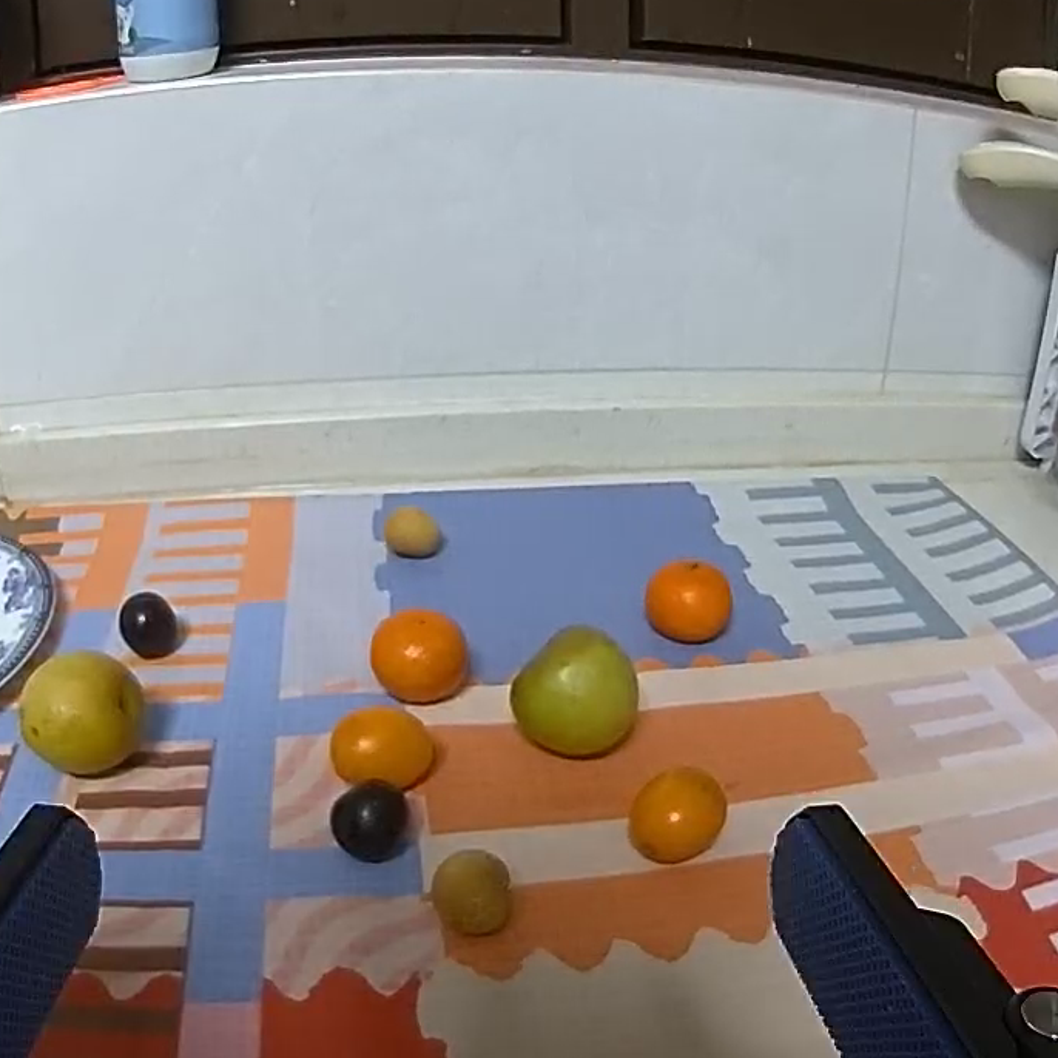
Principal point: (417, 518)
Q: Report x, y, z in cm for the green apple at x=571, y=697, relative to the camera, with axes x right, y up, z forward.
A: (4.9, -5.6, 34.5)
